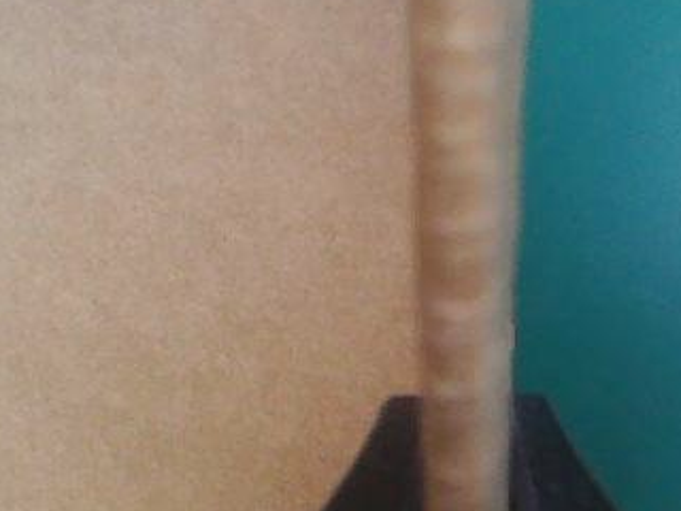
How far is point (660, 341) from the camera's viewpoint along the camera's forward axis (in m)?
0.32

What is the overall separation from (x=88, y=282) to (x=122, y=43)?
1.72 inches

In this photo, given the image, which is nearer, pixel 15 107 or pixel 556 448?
pixel 556 448

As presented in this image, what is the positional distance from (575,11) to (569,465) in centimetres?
28.4

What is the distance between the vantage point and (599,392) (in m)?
0.32

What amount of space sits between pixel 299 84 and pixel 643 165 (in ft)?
0.60

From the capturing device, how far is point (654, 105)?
0.33 metres

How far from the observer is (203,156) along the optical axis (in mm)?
187

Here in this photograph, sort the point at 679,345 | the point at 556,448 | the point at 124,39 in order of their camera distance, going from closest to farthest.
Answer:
the point at 556,448
the point at 124,39
the point at 679,345

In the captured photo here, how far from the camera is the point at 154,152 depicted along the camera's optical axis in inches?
7.43

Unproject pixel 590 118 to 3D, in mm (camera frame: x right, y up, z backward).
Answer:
(83, 46, -343)

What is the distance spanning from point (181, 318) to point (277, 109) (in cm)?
4.2

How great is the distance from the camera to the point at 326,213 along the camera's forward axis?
185 millimetres

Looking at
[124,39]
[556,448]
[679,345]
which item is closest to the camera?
[556,448]

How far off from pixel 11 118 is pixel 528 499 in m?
0.13

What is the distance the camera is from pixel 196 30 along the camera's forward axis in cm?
18.1

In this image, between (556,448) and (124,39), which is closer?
(556,448)

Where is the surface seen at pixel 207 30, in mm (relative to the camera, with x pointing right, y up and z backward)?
(-23, 38, -181)

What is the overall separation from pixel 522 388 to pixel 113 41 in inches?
7.62

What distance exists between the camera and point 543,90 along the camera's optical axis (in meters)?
0.35

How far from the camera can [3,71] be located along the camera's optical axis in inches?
7.50

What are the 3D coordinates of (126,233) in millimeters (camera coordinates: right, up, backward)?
(-38, 4, -194)
